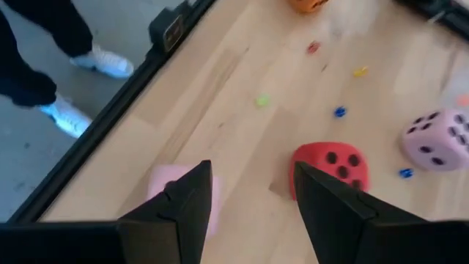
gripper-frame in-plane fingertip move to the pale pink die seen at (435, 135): Right by 31 cm / down by 8 cm.
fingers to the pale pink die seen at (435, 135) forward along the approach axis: 25 cm.
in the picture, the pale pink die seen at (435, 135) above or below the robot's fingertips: Above.
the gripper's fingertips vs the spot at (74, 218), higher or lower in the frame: Higher.
